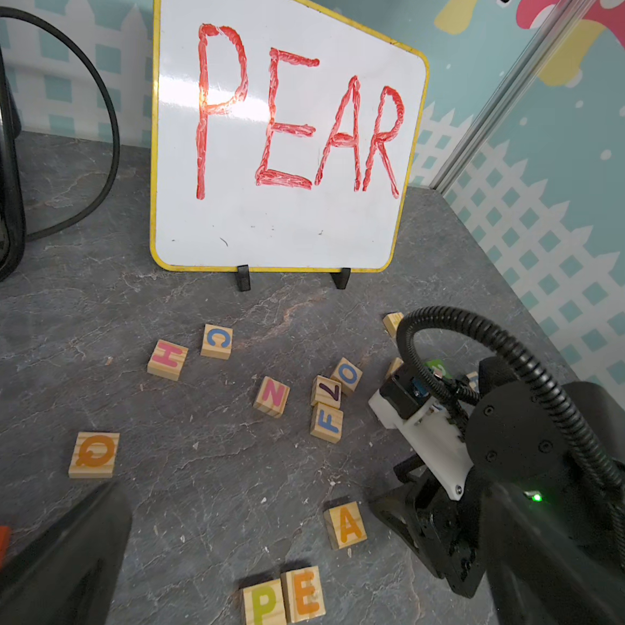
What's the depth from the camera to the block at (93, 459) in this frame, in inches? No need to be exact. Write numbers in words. Eleven inches.
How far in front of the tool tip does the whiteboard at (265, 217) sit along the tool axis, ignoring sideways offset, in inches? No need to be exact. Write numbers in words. Fifteen inches.
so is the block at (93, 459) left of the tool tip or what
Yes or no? Yes.
